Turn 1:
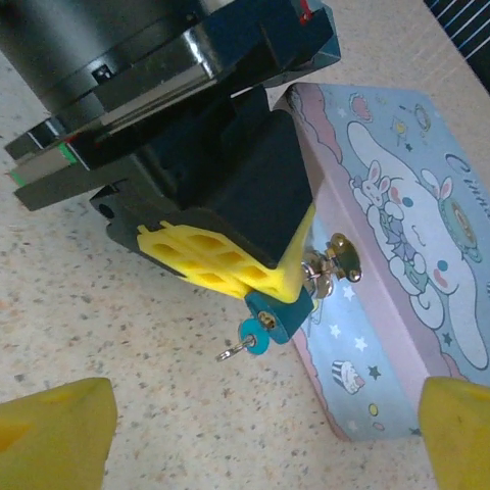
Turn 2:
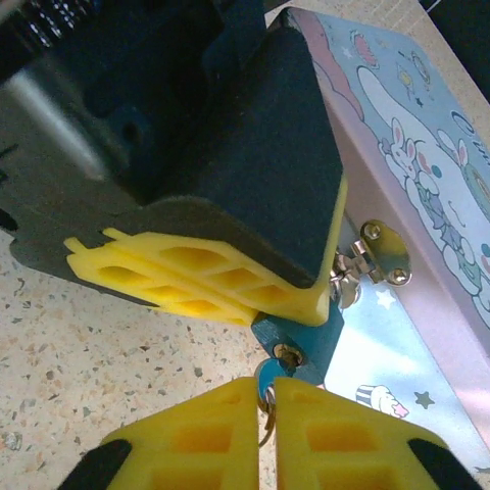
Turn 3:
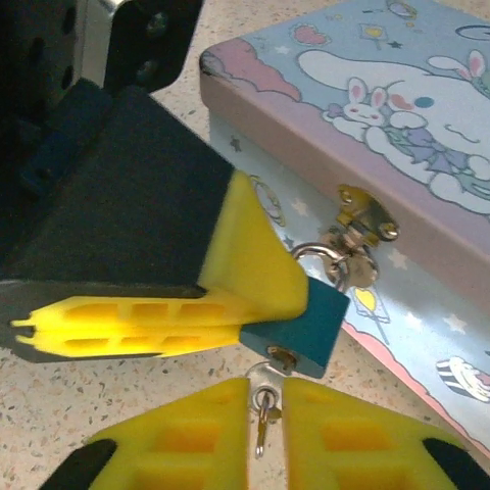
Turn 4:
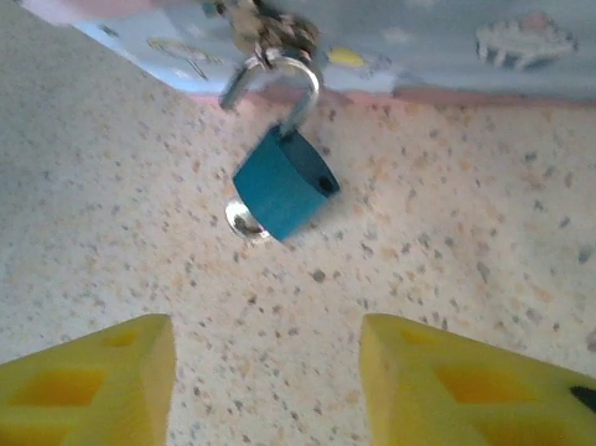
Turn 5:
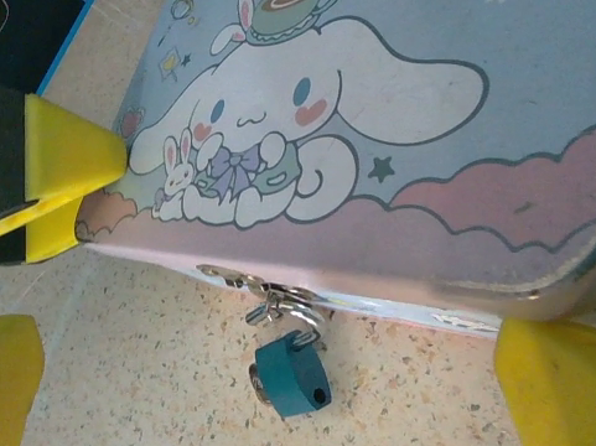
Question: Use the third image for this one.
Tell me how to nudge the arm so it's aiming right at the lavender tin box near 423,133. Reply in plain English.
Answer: 0.049 m right and 0.050 m up in the gripper's frame.

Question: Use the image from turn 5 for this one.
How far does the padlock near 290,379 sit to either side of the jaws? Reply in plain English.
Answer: Should be 0.008 m right.

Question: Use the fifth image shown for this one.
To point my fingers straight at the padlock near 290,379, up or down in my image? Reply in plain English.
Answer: Needs to go down.

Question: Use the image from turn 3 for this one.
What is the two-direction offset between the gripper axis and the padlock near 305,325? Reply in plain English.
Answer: The offset is 0.010 m right and 0.008 m up.

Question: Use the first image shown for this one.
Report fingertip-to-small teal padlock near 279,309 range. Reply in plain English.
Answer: My estimate: 0.064 m.

